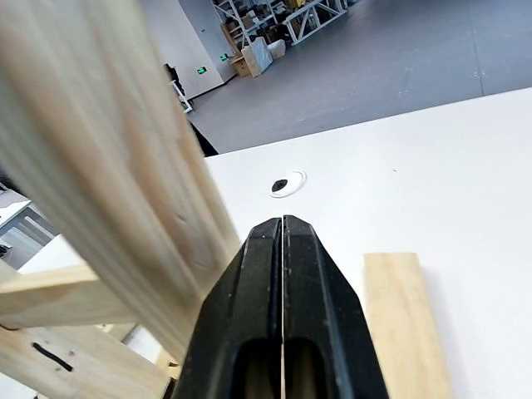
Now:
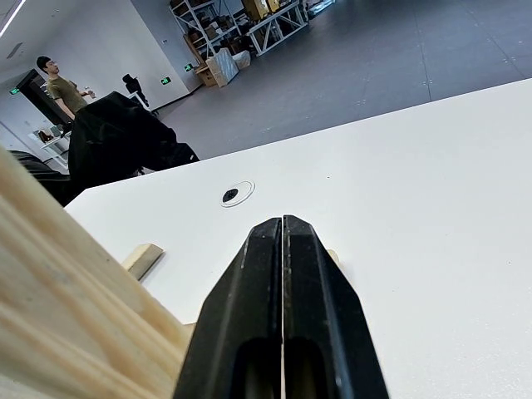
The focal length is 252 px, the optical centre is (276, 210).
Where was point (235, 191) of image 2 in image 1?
[285, 182]
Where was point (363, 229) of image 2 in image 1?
[446, 230]
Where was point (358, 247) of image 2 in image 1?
[442, 251]
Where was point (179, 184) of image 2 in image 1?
[224, 173]
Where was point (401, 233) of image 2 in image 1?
[496, 239]
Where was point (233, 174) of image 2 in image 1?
[281, 164]
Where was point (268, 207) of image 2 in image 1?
[325, 200]
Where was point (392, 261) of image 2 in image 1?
[489, 270]
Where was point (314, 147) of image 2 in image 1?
[374, 137]
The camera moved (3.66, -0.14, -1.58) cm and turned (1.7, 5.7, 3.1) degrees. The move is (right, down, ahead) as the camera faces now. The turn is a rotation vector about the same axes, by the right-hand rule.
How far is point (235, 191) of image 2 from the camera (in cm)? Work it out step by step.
Match in image 1: (285, 182)
Lens distortion: small
With the camera's turn undone = (285, 182) rotated by (-1.7, -5.7, -3.1) degrees = (259, 190)
Parallax in x = 259 - 235 = 24 px
Pixels from centre = 259 - 276 = -17 px
Depth = (focal length · move right - pixels from centre · move ahead) / parallax = (252 · 3.66 - (-17) · (-1.58)) / 24 = (922.32 - 26.86) / 24 = 895.46 / 24 = 37.3 cm
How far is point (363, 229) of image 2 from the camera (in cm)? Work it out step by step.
Match in image 1: (446, 230)
Lens distortion: small
With the camera's turn undone = (446, 230) rotated by (-1.7, -5.7, -3.1) degrees = (413, 228)
Parallax in x = 413 - 363 = 50 px
Pixels from centre = 413 - 276 = 137 px
Depth = (focal length · move right - pixels from centre · move ahead) / parallax = (252 · 3.66 - 137 · (-1.58)) / 50 = (922.32 - (-216.46)) / 50 = 1138.78 / 50 = 22.8 cm
